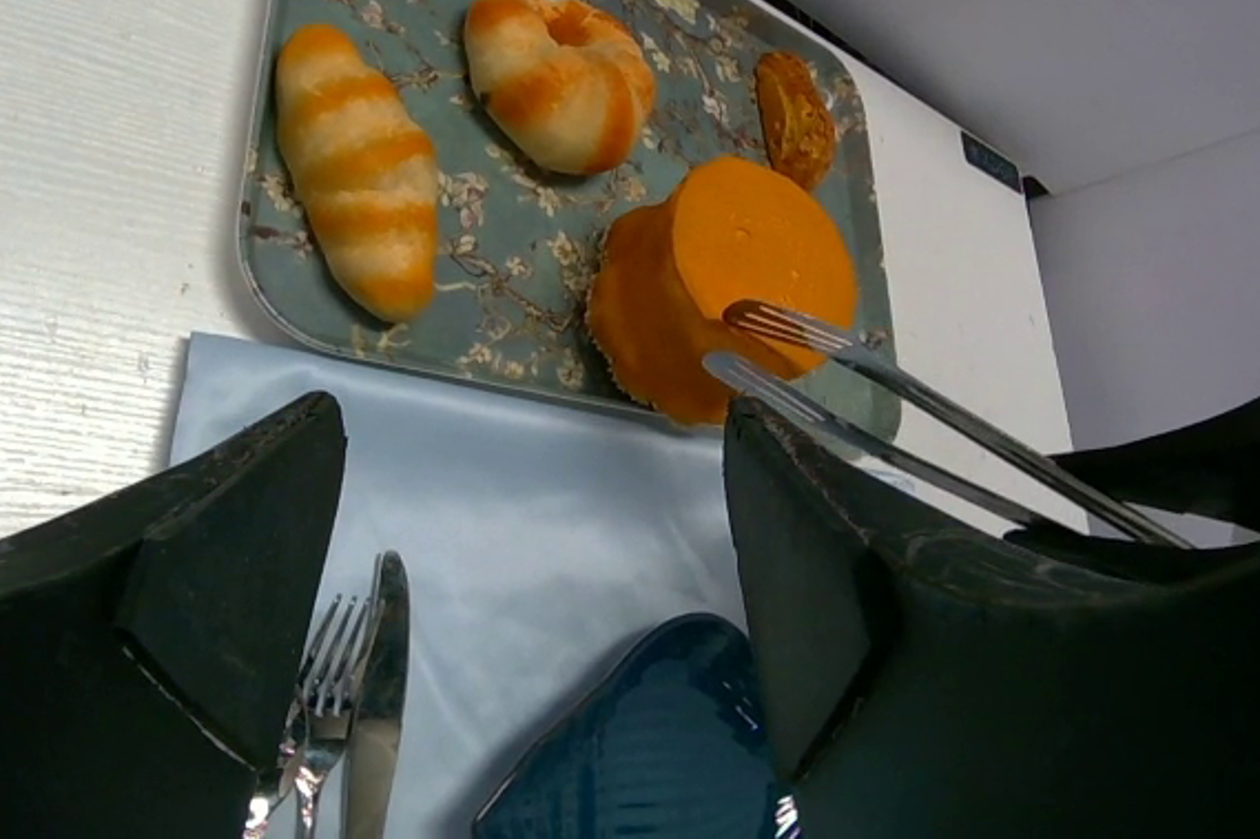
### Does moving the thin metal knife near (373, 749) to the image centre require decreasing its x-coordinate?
No.

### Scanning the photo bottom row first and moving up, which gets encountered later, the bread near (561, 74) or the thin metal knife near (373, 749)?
The bread.

